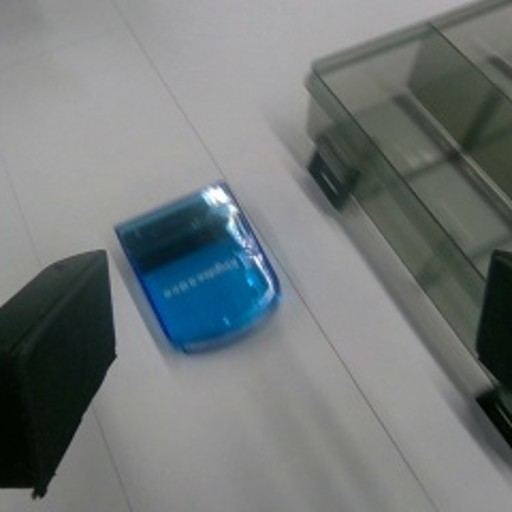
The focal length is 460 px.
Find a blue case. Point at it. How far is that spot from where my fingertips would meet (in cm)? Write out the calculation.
Where the fingertips would meet: pixel (287, 291), depth ≈ 11.2 cm
Blue case: pixel (199, 265), depth ≈ 17.8 cm
Ahead = object depth - fingertip depth = 17.8 - 11.2 = 6.6 cm
Right of the fingertips ≈ -2.8 cm
Down from the fingertips ≈ -0.5 cm
Straight-line distance = √(ahead² + right² + down²) = √(6.6² + (-2.8)² + (-0.5)²) = 7.2 cm
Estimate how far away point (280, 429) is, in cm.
17.0
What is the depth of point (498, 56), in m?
0.255
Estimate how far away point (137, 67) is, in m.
0.256
